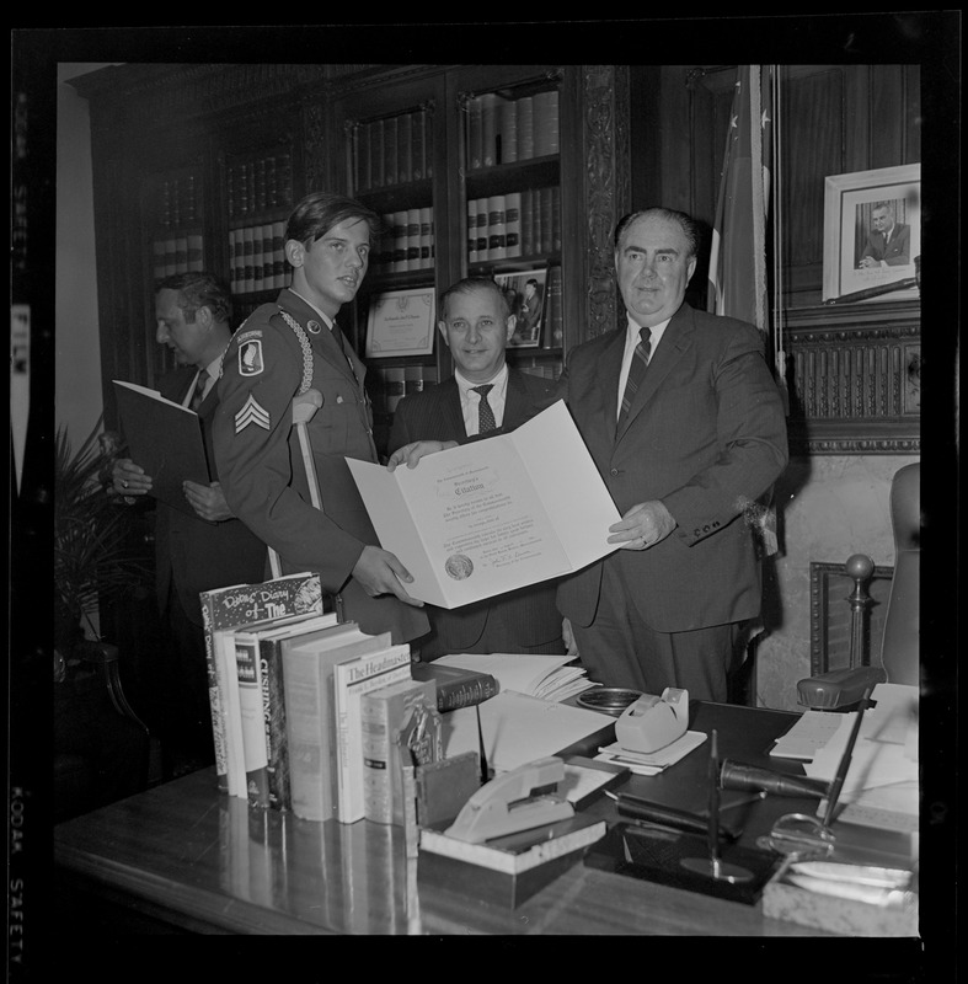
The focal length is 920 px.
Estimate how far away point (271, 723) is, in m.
1.38
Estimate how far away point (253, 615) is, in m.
1.48
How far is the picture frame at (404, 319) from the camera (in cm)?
203.3
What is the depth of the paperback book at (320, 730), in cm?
134.0
